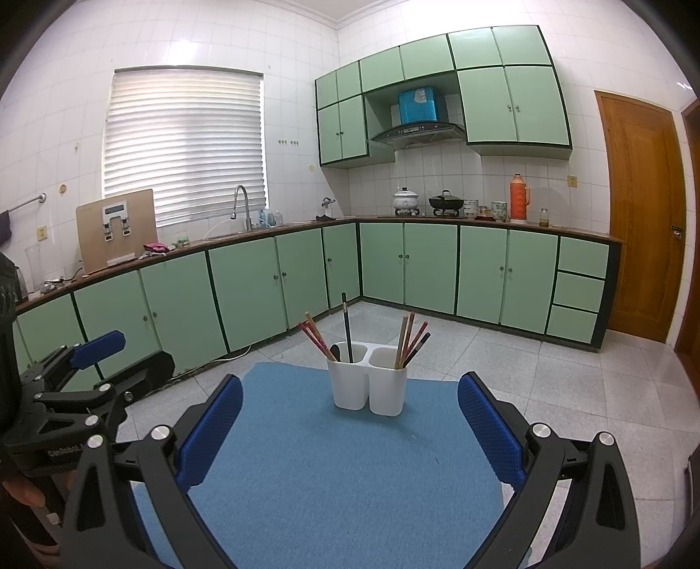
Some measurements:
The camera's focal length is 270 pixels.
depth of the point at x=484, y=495 28.2 cm
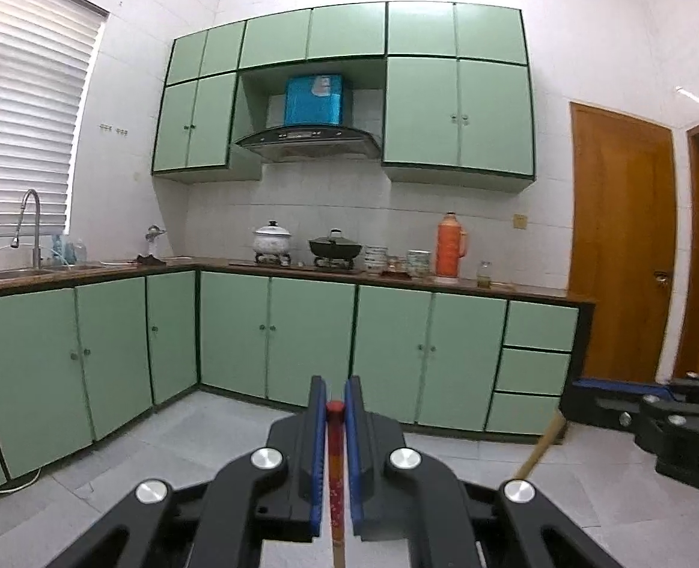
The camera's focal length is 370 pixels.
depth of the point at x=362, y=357 180.3 cm
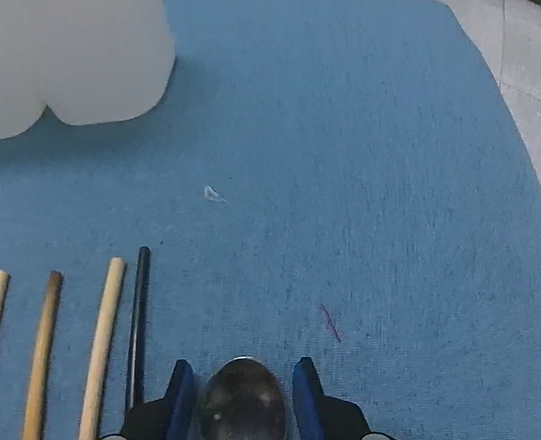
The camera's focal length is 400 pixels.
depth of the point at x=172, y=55 19.8 cm
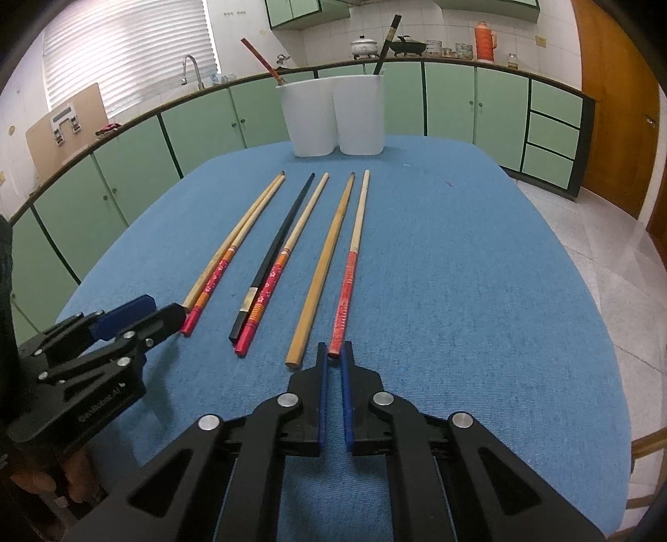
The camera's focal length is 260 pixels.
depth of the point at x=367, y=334 13.6 cm
